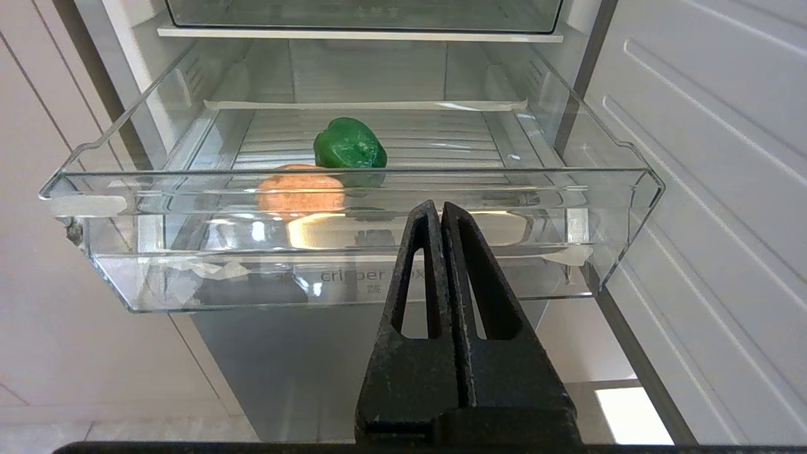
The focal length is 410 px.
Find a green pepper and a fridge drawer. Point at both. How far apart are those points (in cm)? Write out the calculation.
Green pepper: pixel (348, 149), depth ≈ 46.0 cm
Fridge drawer: pixel (203, 237), depth ≈ 32.2 cm
Offset in the image plane ≈ 13.6 cm
Depth offset = 46.0 - 32.2 = 13.8 cm
Total distance = √(offset in the image plane² + depth offset²) = √(13.6² + 13.8²) = 19.4 cm
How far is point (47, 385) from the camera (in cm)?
95.1
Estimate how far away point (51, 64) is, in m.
0.476
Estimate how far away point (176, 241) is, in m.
0.323
